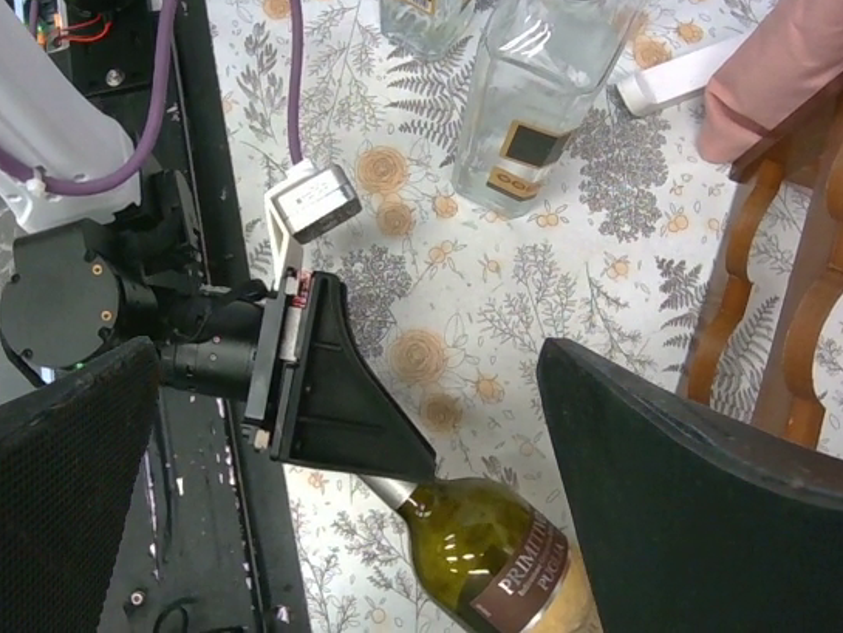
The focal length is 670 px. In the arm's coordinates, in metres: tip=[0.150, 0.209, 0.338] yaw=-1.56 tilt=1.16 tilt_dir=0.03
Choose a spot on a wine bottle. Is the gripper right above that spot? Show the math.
Wine bottle: at (495, 562)
Where the gripper would land: (373, 417)
Offset right in the image ≈ 0.059 m
Offset up in the image ≈ -0.071 m
Image right, in the arm's axes = (cos(yaw), sin(yaw)) = (cos(-1.56), sin(-1.56)) = (0.011, -1.000)
Image up, in the arm's axes = (-sin(yaw), cos(yaw)) = (1.000, 0.011)
Move = offset right × image right + offset up × image up = 0.059 × (0.011, -1.000) + (-0.071) × (1.000, 0.011) = (-0.070, -0.060) m
New position = tip + move = (0.150, 0.209) + (-0.070, -0.060) = (0.080, 0.149) m
Length of the move = √((-0.070)² + (-0.060)²) = 0.092 m
Lined up (within 0.02 m)? 0.092 ≥ 0.02, so no
